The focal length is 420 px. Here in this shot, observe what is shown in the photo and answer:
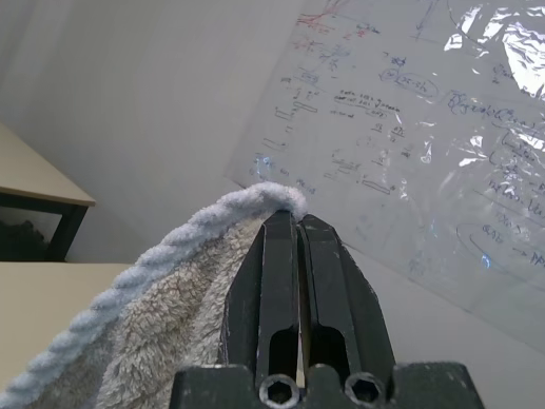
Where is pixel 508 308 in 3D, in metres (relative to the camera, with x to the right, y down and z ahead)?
(0.657, 0.289, 1.194)

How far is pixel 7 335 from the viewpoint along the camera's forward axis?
61.6 centimetres

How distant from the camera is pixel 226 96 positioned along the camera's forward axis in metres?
1.658

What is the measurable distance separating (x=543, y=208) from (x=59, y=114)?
6.850 ft

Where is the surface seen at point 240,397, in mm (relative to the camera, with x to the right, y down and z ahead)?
(-5, 30, 65)

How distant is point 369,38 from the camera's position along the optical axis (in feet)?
4.779

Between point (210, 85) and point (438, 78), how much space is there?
0.870 m

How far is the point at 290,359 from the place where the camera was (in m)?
0.082

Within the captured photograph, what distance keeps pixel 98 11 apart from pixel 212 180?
1161 mm

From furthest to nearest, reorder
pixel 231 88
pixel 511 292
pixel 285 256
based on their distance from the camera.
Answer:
1. pixel 231 88
2. pixel 511 292
3. pixel 285 256

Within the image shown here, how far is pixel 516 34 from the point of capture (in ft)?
4.176

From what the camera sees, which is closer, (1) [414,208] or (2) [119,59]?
(1) [414,208]

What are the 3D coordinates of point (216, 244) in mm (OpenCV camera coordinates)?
(-18, 13, 134)

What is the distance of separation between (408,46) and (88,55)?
152.6 cm

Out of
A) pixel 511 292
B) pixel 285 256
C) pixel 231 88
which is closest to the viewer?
pixel 285 256

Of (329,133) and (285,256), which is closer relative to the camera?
(285,256)

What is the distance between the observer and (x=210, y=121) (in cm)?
167.4

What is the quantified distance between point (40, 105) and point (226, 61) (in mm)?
1119

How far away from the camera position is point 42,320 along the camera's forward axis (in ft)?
2.283

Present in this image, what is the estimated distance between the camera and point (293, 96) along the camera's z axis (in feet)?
5.052

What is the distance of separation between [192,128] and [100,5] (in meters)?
0.927

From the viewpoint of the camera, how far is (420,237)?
1.306 metres

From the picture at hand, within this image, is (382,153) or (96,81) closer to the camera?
(382,153)
